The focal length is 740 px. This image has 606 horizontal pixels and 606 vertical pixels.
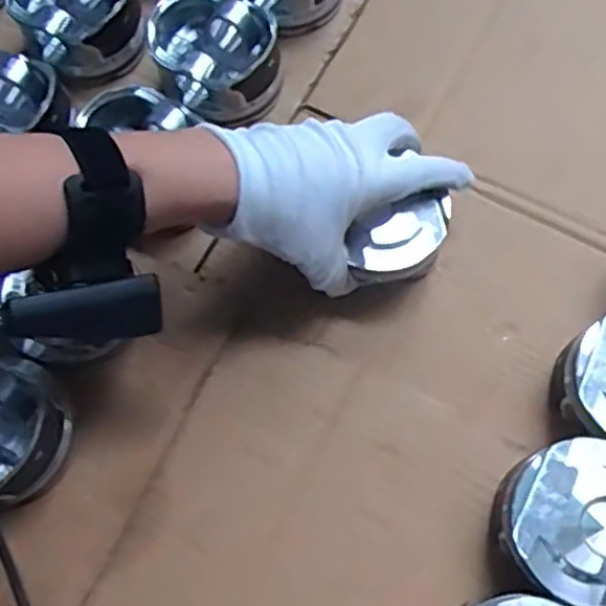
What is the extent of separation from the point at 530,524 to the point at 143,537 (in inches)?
8.55

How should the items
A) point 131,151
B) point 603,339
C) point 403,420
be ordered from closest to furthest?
point 131,151 < point 603,339 < point 403,420

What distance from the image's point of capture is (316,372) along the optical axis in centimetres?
47.0

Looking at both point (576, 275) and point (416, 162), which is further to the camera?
point (576, 275)

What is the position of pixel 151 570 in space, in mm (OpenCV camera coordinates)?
(-86, 153, 437)

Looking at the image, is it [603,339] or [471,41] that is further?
[471,41]

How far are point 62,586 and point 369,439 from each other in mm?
192

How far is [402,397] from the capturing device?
0.46 metres

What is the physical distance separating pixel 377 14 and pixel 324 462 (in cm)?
33.4

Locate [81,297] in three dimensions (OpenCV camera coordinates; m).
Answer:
(-0.103, -0.003, 0.354)

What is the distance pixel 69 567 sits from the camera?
0.43 m

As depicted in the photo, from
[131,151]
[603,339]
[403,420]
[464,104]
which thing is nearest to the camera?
[131,151]

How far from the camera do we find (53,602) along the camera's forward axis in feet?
1.40

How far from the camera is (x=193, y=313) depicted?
1.575 feet

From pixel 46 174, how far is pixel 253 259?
7.42 inches

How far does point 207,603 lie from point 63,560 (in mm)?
85

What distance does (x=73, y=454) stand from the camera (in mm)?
449

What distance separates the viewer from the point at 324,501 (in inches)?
17.79

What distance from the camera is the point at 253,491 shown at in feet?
1.48

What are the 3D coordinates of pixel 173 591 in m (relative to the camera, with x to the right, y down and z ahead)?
(-0.073, 0.165, 0.436)

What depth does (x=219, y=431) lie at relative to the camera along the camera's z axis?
0.46m

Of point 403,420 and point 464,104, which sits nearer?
point 403,420

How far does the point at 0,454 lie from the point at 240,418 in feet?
0.45
